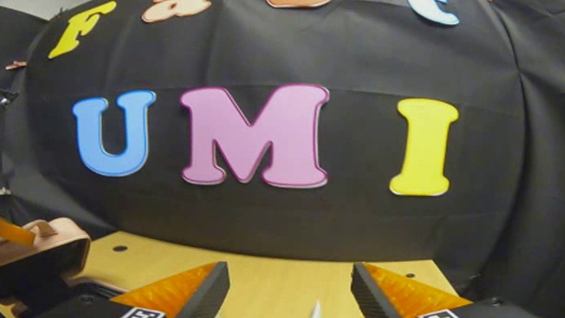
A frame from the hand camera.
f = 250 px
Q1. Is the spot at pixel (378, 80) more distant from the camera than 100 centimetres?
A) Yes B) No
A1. B)

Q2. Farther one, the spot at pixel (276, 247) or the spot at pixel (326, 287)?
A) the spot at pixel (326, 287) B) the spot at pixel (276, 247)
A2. B)

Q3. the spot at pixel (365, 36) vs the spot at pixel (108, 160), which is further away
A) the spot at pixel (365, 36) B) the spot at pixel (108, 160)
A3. B)

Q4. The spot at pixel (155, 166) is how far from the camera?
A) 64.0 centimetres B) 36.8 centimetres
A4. A)

